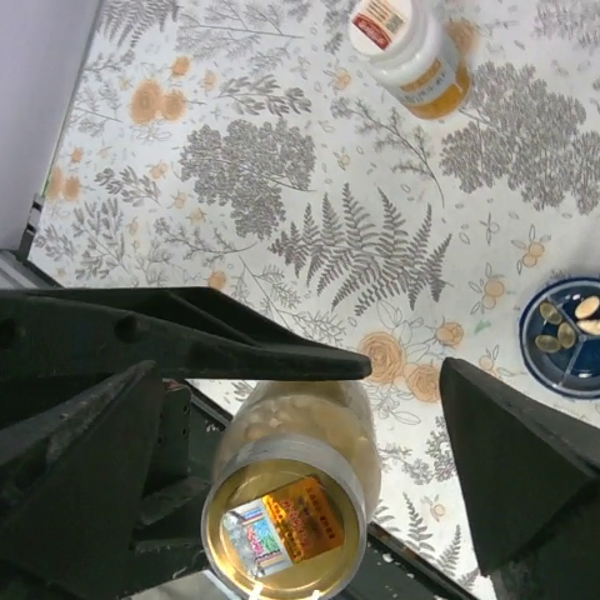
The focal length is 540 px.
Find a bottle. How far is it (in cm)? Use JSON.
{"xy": [401, 43], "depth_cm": 29.9}
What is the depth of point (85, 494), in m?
0.097
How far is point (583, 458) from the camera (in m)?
0.079
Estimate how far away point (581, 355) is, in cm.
33.5
